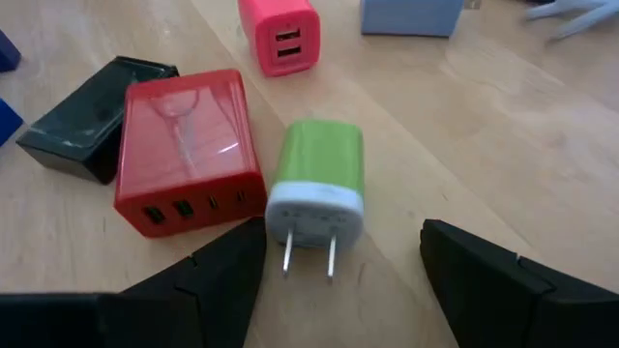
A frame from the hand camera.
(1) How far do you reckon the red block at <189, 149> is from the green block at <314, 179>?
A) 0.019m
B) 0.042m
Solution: B
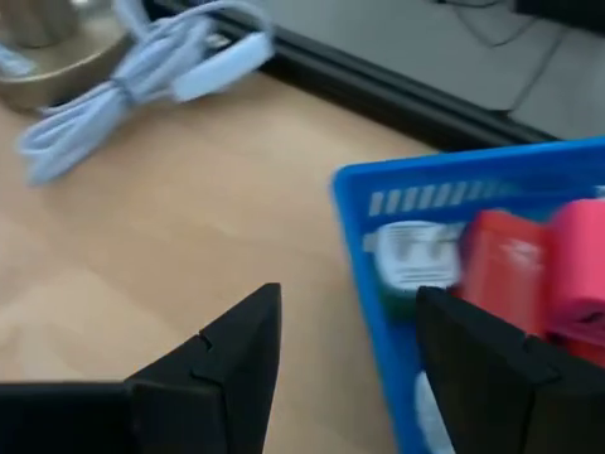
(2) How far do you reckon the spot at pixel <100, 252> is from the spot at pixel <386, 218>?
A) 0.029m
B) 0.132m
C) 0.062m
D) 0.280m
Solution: B
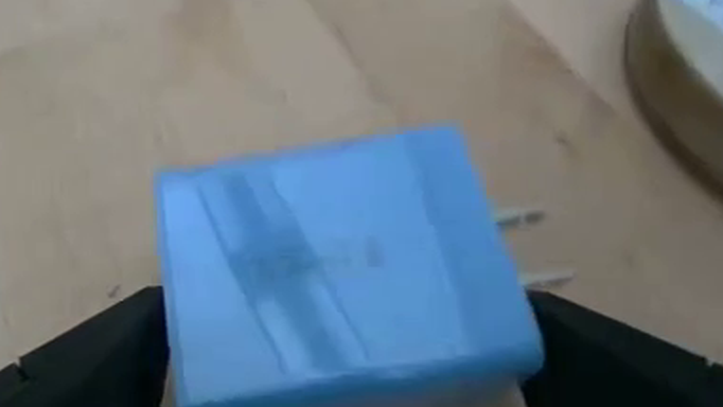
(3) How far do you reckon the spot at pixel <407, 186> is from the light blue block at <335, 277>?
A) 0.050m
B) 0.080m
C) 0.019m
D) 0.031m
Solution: C
